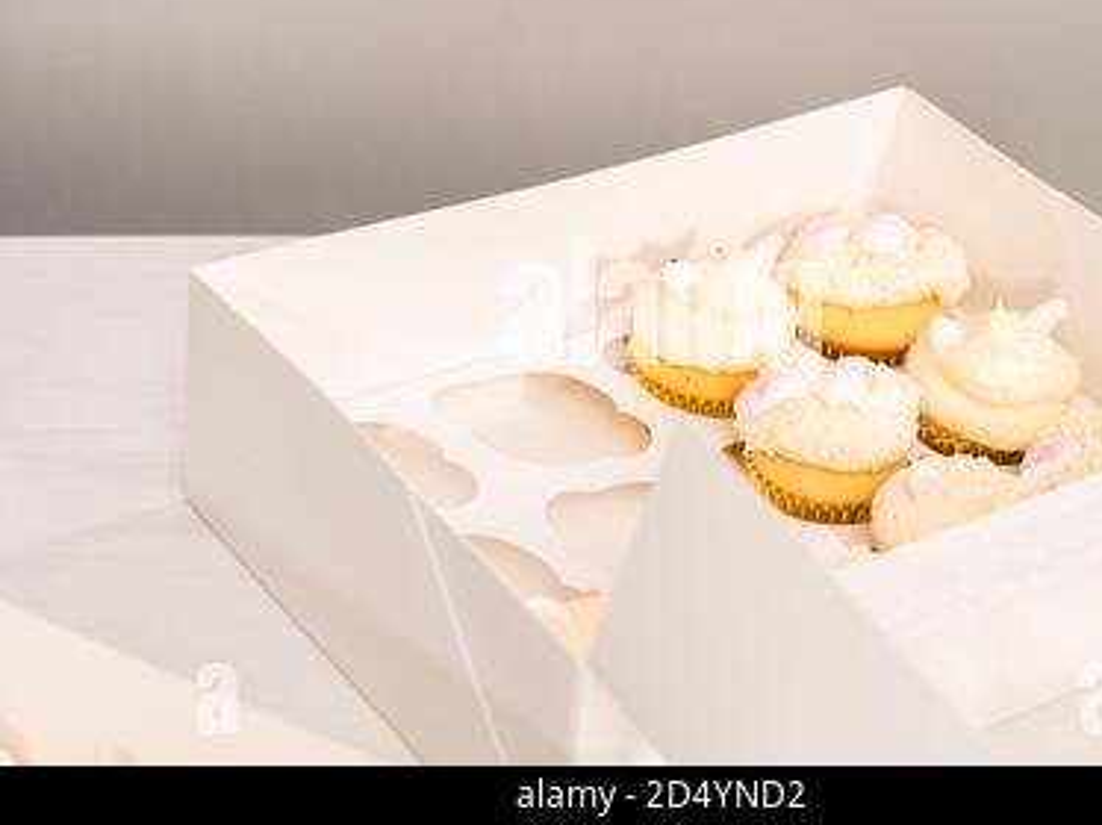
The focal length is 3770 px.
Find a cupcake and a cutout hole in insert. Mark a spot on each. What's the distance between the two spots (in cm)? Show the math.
Cupcake: at (870, 284), depth ≈ 140.8 cm
Cutout hole in insert: at (543, 419), depth ≈ 138.8 cm
Gap in the image plane ≈ 13.1 cm
Depth gap = 140.8 - 138.8 = 2.0 cm
Total distance = sqrt(gap in the image plane^2 + depth gap^2) = sqrt(13.1^2 + 2.0^2) = 13.3 cm
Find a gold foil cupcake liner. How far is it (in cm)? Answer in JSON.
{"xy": [805, 505], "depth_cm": 134.7}
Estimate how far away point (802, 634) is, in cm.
108.6
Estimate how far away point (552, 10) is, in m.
1.570
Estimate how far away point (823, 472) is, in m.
1.336
